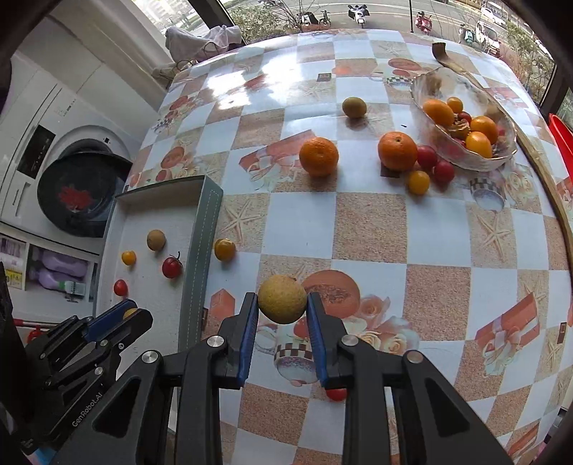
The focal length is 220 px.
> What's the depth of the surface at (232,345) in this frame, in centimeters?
7.3 centimeters
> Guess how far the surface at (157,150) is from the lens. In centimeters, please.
32.3 centimeters
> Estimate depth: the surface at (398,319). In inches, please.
6.0 inches
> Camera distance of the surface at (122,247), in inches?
11.3 inches
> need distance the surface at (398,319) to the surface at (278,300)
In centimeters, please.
11.1 centimeters
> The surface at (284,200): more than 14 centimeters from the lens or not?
Yes
